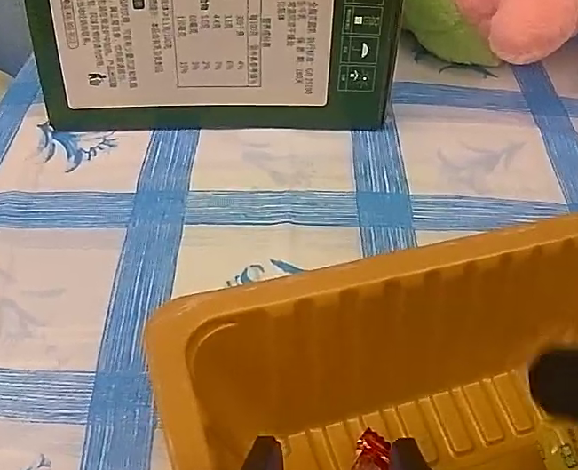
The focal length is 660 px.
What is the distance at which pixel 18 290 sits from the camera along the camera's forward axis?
0.300 m

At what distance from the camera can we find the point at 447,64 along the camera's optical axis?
1.458ft

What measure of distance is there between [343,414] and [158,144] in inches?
7.78

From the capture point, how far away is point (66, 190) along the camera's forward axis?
34.8cm

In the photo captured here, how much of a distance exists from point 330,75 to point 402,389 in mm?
183

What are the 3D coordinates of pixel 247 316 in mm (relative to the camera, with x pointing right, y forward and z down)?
(-14, 215, 26)

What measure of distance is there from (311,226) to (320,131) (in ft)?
0.250

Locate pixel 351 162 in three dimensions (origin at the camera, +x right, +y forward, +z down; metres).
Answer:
(0.034, 0.366, -0.041)

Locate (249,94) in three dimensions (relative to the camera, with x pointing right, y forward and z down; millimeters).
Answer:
(-23, 368, -79)

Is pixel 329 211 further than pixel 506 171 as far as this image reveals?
No

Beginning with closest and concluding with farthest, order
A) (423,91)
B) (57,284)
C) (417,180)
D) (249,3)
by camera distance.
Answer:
1. (57,284)
2. (249,3)
3. (417,180)
4. (423,91)

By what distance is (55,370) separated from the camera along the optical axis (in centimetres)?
27.0

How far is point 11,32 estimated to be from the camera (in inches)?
34.86

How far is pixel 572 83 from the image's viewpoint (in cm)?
43.8

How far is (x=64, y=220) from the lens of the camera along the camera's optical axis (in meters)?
0.332

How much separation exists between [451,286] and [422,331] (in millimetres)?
21

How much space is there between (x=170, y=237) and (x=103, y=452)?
0.116 meters

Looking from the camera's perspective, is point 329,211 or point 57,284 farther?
point 329,211

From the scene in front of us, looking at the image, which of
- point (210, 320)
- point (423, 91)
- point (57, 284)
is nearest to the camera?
point (210, 320)

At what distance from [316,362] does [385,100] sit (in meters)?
0.190

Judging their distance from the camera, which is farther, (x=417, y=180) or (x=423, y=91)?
(x=423, y=91)

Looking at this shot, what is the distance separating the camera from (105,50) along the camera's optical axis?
1.136 feet

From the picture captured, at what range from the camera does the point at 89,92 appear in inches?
14.35
